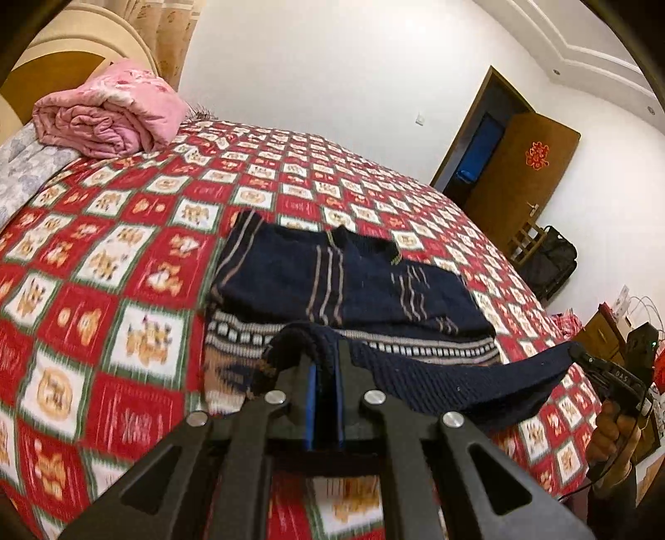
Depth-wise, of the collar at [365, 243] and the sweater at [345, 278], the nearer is the sweater.
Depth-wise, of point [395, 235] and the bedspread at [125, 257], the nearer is the bedspread at [125, 257].
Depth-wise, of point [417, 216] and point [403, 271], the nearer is point [403, 271].
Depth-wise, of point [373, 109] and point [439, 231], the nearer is point [439, 231].
